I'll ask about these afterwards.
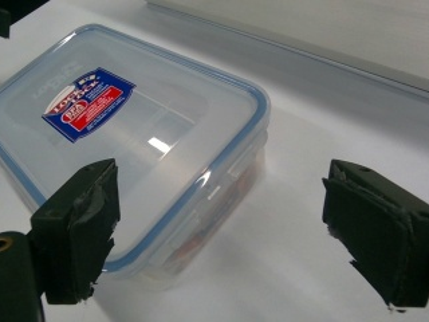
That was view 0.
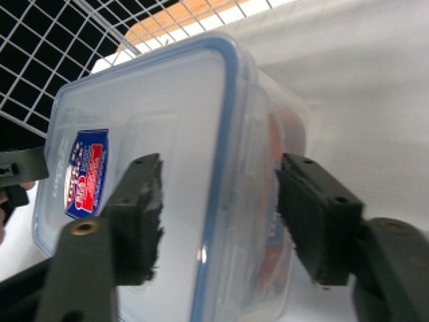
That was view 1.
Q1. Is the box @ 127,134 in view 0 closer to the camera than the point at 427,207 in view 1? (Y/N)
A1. N

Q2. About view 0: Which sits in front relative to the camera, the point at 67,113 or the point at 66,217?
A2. point at 66,217

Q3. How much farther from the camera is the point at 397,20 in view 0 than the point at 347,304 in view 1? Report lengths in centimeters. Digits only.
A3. 11.7

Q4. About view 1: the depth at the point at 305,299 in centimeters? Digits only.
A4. 13.9

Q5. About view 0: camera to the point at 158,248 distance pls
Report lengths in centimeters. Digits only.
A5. 12.4

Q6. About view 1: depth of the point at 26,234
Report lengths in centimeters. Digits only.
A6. 37.8

